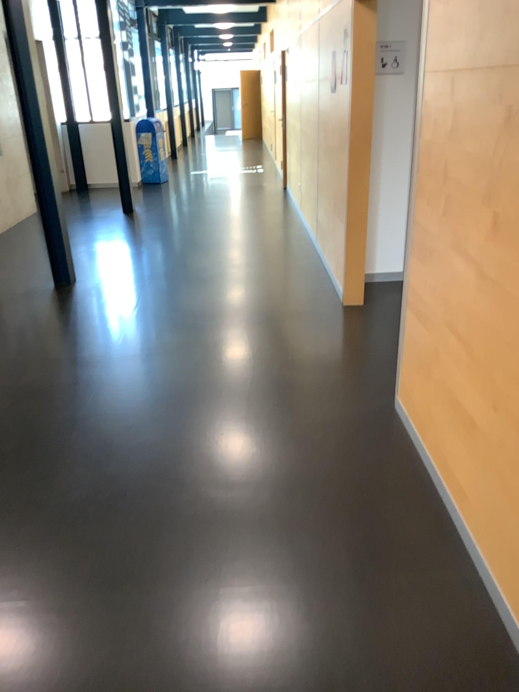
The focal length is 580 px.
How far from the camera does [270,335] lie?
386 centimetres

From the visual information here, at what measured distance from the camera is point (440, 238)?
218cm

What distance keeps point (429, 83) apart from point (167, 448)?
1886 millimetres

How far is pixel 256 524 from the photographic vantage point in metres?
2.19

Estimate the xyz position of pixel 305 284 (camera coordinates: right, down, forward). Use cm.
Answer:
(39, -46, 482)

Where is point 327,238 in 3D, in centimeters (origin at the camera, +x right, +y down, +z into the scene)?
(59, -86, 493)

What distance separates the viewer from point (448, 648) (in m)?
1.69

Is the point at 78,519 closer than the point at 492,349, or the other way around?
the point at 492,349

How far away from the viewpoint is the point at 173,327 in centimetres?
402

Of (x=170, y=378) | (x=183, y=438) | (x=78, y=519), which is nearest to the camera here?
(x=78, y=519)

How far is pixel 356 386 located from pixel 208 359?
3.06 ft

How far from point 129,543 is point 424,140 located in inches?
74.5

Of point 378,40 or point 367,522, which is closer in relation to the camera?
point 367,522

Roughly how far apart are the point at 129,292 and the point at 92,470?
7.92 feet

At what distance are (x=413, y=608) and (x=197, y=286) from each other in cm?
342

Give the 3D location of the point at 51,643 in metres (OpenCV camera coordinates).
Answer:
(-0.63, 0.92, 1.75)

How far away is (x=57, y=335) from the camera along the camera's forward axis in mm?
3938

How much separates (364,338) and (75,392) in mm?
1836

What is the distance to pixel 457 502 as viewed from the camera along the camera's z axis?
203 centimetres

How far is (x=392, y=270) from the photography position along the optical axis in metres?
4.77

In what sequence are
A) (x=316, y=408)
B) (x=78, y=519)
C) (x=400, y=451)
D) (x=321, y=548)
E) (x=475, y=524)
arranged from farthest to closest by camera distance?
(x=316, y=408)
(x=400, y=451)
(x=78, y=519)
(x=321, y=548)
(x=475, y=524)

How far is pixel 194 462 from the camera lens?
2.58 metres

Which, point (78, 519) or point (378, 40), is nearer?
point (78, 519)
